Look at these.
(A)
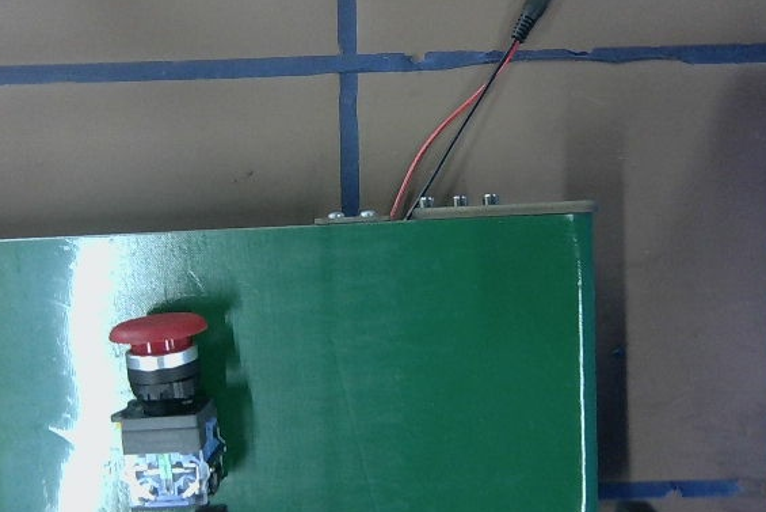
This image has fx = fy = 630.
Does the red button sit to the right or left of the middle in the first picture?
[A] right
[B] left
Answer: B
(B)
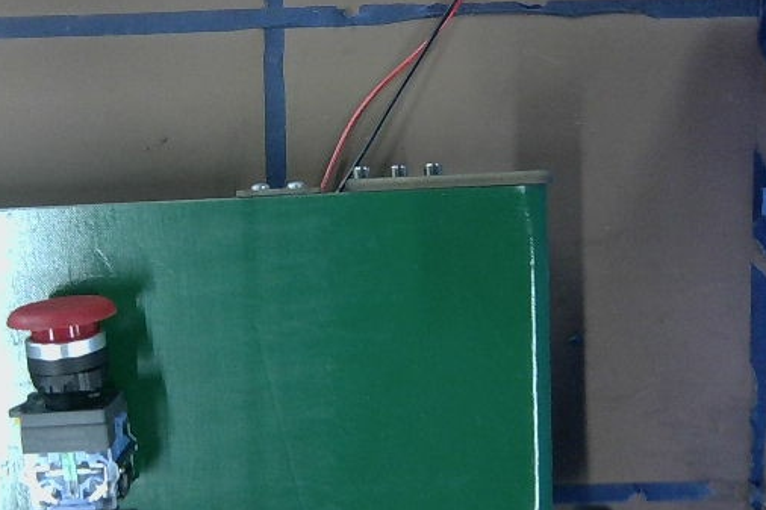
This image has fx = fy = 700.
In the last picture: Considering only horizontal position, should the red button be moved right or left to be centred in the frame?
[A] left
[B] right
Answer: B
